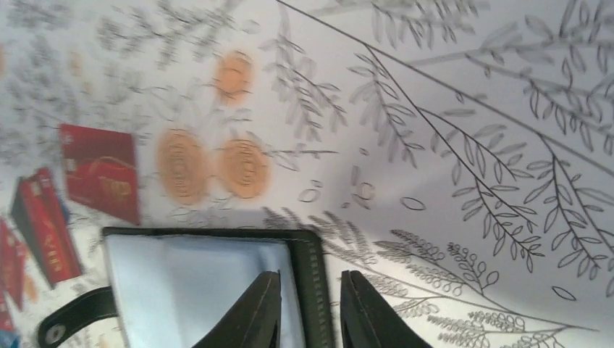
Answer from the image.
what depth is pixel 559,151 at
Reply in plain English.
Along the camera's viewing axis, pixel 559,151 is 82 mm out.
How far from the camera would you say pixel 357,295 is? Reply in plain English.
The distance from the camera to pixel 357,295 comes out to 74 mm.
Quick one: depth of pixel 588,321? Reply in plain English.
Relative to the camera, pixel 588,321 sits at a depth of 85 mm.
